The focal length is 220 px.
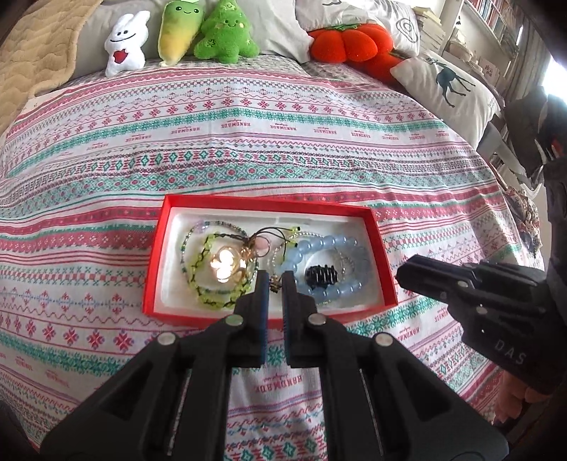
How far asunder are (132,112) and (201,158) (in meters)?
0.172

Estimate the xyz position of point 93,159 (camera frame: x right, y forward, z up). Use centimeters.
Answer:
(-22.7, 19.4, 8.1)

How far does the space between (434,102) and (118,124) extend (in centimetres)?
83.5

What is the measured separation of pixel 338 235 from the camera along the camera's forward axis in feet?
0.584

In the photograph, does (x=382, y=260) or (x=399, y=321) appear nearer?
(x=382, y=260)

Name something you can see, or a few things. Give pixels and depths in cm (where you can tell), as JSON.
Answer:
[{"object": "striped bedspread", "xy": [283, 141], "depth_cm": 28.9}, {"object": "red jewelry box", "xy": [152, 269], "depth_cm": 12.6}, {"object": "blue bead bracelet", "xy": [319, 248]}, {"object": "green beaded bracelet", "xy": [205, 283]}, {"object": "small gold earring", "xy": [273, 282]}, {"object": "orange pumpkin cushion", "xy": [347, 42], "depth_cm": 48.7}]

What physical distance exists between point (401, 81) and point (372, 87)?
322 millimetres

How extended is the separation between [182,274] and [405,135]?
442 mm

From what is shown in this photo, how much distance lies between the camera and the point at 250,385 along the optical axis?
13.6 cm

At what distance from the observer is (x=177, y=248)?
0.497ft

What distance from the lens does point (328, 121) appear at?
327 millimetres

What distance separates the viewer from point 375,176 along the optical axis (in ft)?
0.950

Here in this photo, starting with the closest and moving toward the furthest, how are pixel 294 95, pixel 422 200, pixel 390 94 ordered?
pixel 422 200 < pixel 294 95 < pixel 390 94

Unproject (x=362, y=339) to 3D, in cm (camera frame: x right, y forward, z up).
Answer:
(3.3, 6.9, -4.3)

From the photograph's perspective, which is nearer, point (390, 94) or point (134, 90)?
point (134, 90)

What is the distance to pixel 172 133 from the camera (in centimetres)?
25.5

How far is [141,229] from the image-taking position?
7.22 inches

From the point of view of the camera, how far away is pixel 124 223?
176 mm
